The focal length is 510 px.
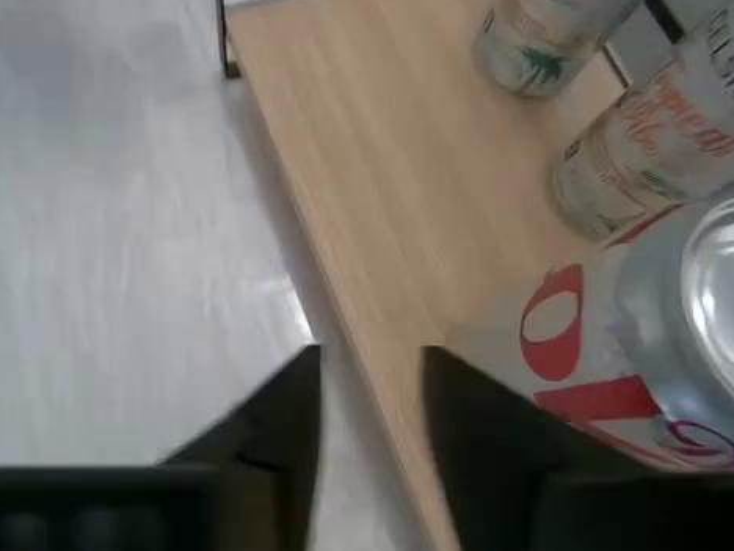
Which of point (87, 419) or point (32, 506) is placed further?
point (87, 419)

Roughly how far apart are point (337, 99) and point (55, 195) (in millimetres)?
155

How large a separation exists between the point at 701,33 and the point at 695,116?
2.6 centimetres

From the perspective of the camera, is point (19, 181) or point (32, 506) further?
point (19, 181)

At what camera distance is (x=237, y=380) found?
0.246 m

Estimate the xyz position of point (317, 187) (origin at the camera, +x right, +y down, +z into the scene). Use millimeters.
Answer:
(-23, -40, 234)

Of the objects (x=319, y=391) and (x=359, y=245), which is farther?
(x=359, y=245)

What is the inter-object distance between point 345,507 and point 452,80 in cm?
21.2

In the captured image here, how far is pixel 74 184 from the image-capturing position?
257mm

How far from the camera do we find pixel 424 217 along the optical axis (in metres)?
0.240

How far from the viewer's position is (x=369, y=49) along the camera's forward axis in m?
0.264

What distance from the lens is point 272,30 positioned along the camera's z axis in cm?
25.5

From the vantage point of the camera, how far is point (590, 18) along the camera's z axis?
0.720ft

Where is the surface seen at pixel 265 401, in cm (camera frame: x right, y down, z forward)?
(-1.5, 1.9, 7.6)

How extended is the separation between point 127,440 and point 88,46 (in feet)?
0.731

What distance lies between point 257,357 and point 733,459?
0.634 ft

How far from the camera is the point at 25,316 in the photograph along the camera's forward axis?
0.232 meters

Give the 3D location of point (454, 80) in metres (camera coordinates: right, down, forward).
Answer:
(0.044, -0.100, 0.267)

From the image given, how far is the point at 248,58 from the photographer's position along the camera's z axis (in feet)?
0.814

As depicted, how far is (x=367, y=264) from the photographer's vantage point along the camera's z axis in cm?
22.7

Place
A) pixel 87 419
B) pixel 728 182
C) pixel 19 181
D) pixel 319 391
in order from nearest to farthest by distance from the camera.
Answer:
pixel 319 391 → pixel 728 182 → pixel 87 419 → pixel 19 181

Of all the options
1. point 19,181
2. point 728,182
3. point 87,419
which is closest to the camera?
point 728,182

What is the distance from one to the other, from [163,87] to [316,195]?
0.129 meters
